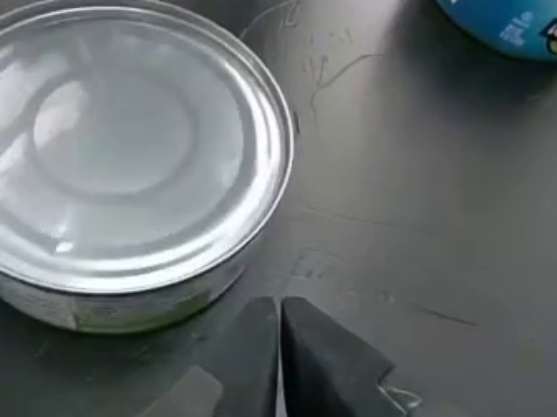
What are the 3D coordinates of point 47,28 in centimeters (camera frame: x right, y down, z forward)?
(-5.4, -4.2, 12.1)

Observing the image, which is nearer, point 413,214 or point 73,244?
point 73,244

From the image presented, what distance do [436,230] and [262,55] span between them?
0.264 ft

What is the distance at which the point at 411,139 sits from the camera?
7.02 inches

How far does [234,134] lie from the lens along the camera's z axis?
0.124 meters

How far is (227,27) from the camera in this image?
7.31 inches

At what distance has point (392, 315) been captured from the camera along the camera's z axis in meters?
0.146

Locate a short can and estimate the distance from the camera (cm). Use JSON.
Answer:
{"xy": [103, 154], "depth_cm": 11.2}

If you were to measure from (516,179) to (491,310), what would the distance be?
49 mm

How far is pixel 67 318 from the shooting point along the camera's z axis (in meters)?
0.113

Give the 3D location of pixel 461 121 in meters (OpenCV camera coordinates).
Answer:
(0.061, -0.029, 0.187)

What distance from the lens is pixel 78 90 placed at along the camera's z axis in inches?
4.57

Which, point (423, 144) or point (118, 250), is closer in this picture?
point (118, 250)

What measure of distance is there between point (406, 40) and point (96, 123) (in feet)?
0.425

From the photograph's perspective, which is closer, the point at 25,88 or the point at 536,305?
the point at 25,88

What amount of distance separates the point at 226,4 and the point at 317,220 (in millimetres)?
89

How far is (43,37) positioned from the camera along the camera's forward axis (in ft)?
0.392

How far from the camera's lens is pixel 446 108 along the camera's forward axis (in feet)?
0.620
